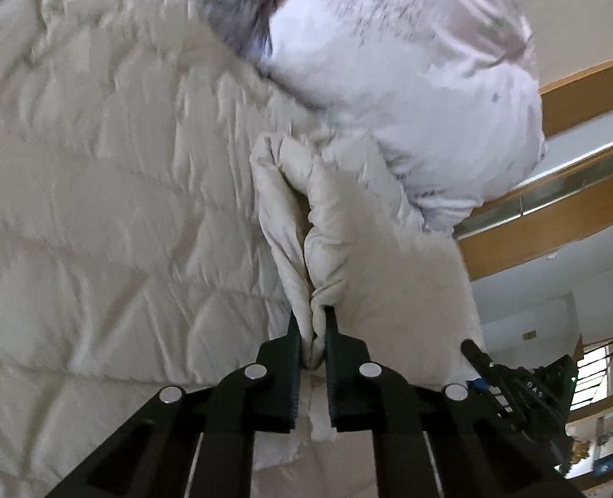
The spot at (326,133) lies at roughly 9.9 inches from the camera.
In the comparison between the spot at (317,273) and the spot at (116,385), the closer to the camera is the spot at (116,385).
A straight line from the spot at (325,300) to the spot at (128,328) would be 3.3 inches long.
